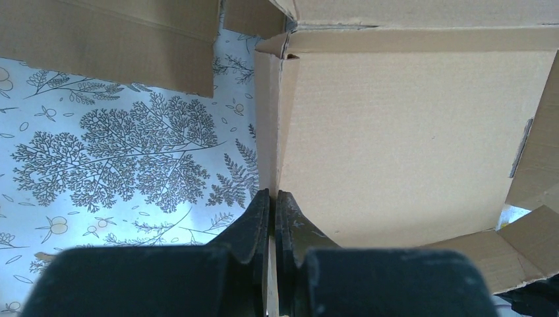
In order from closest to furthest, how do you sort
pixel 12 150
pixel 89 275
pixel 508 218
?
pixel 89 275 → pixel 12 150 → pixel 508 218

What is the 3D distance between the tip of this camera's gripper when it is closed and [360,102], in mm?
89

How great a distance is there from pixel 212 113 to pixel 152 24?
3.34 inches

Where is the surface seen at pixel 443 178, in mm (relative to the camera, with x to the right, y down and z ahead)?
(134, 14, 231)

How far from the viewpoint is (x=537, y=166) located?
244 millimetres

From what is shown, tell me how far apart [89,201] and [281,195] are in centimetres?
19.1

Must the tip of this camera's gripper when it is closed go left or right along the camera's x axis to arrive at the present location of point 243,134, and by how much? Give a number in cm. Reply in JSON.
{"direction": "left", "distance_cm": 3.5}

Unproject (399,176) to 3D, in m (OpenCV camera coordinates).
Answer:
(0.091, 0.011, 0.219)

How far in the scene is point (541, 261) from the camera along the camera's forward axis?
0.845 ft

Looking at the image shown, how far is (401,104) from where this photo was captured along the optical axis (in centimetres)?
19.7

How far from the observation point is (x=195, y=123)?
10.14 inches

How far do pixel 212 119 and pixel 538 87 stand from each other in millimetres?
273

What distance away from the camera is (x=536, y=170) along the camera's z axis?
24.5 cm

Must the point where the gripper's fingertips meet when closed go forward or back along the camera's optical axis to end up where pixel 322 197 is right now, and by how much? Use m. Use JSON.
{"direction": "forward", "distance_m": 0.061}

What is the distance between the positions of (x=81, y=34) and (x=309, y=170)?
186 mm

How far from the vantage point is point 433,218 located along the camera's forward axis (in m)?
0.246

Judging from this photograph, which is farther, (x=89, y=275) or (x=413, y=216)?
(x=413, y=216)

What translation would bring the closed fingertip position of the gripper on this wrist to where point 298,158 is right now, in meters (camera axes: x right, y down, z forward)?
(0.014, -0.021, 0.044)

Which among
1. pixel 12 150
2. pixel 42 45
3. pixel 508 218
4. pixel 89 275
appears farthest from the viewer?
pixel 508 218

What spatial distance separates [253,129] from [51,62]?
0.161 m

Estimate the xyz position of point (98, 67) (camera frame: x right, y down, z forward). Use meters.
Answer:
(-0.124, -0.064, 0.191)

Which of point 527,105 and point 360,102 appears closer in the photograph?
point 360,102

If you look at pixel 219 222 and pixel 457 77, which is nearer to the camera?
pixel 457 77

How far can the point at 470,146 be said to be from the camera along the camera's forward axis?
22.6 cm

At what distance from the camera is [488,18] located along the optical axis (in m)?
0.132

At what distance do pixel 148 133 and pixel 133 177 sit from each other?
41 millimetres

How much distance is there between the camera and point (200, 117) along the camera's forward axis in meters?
0.258
